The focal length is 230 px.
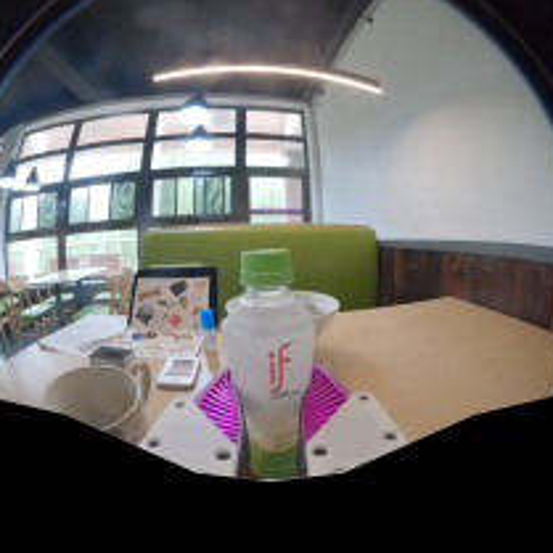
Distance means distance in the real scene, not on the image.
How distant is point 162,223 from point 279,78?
102.55 inches

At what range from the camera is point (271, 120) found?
118.12 inches

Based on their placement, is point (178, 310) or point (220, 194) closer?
point (178, 310)

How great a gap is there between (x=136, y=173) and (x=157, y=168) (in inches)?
12.55

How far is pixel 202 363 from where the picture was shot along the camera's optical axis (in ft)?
1.197

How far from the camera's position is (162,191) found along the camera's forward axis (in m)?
2.708

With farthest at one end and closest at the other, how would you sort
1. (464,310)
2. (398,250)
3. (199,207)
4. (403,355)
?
(199,207) > (398,250) > (464,310) > (403,355)

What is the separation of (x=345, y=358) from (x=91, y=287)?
320.0 cm

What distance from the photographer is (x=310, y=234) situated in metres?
1.226

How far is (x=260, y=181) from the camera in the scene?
121.96 inches

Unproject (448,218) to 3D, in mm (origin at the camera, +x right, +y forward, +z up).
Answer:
(966, 993, 318)

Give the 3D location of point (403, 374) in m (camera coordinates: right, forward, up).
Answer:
(0.197, 0.295, -0.152)

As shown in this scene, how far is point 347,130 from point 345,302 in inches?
72.95

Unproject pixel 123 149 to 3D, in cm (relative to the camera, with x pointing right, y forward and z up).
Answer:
(-218.1, 236.5, 180.7)

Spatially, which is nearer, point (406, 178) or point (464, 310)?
point (464, 310)

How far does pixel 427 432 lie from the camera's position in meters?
0.163

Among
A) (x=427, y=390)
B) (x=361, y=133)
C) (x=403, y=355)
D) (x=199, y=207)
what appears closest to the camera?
(x=427, y=390)

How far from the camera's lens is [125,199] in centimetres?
253.4

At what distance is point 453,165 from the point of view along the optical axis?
0.849 metres

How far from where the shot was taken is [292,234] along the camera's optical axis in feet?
3.970

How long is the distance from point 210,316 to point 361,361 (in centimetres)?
29.1

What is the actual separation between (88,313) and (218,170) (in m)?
2.430
